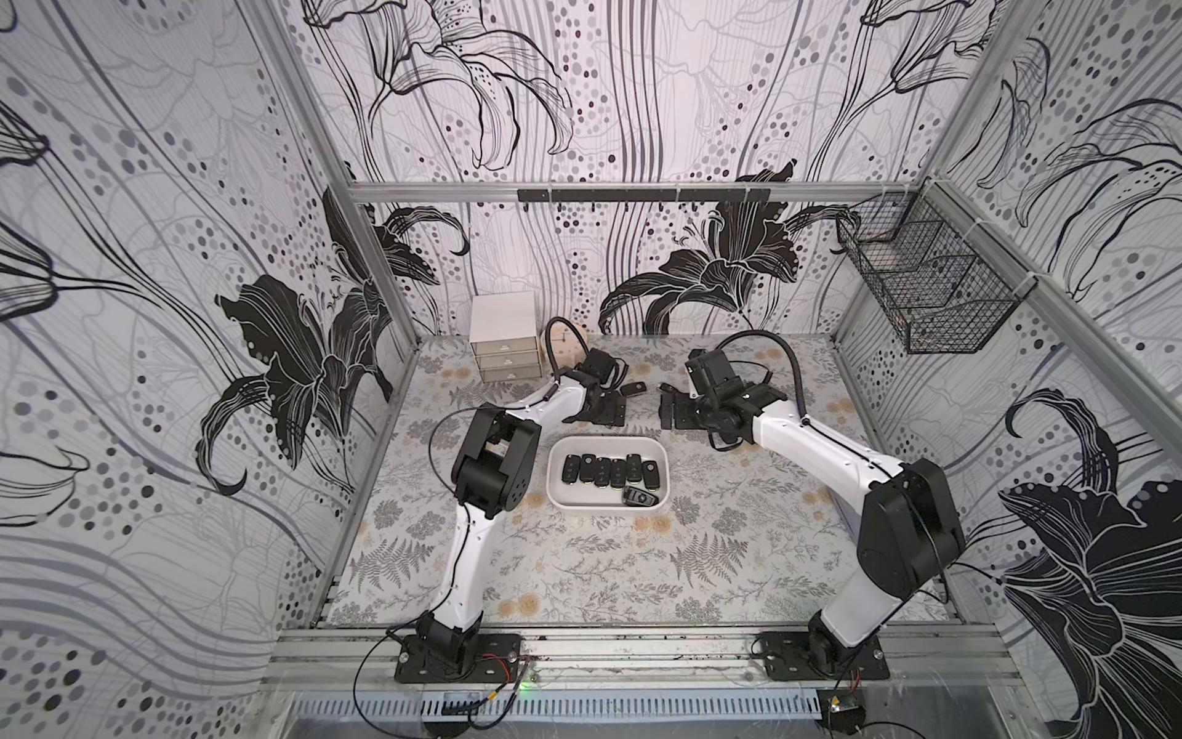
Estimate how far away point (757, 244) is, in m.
1.068
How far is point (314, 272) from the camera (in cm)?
85.6
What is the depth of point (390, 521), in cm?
91.1
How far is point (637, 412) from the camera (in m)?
1.078
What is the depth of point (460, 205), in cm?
98.1
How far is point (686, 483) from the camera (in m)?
0.958
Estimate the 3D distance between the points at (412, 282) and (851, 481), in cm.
104.5
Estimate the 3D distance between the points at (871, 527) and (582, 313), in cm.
88.7
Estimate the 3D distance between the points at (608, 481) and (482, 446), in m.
0.408
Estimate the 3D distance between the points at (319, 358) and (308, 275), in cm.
15.6
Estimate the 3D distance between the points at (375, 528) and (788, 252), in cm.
110.3
